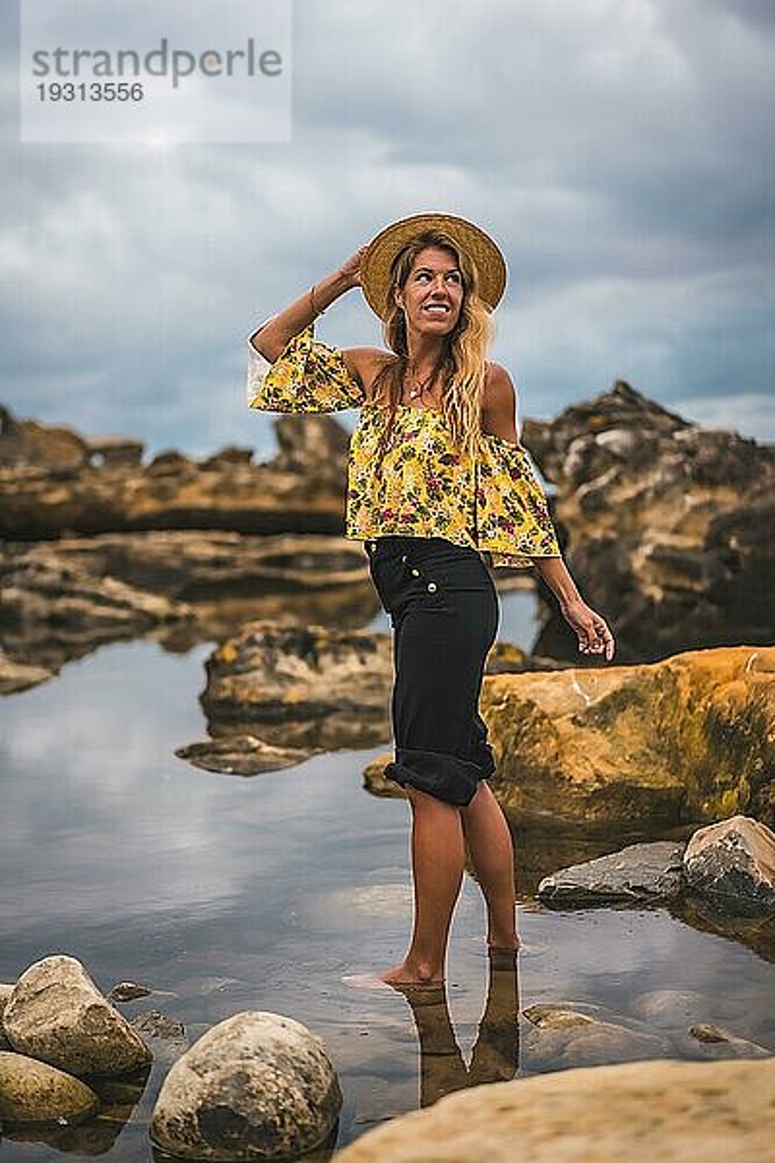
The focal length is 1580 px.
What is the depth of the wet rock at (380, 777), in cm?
680.1
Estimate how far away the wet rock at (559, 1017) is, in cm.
359.4
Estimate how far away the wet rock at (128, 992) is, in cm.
387.3
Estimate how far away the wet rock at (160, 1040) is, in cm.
356.2
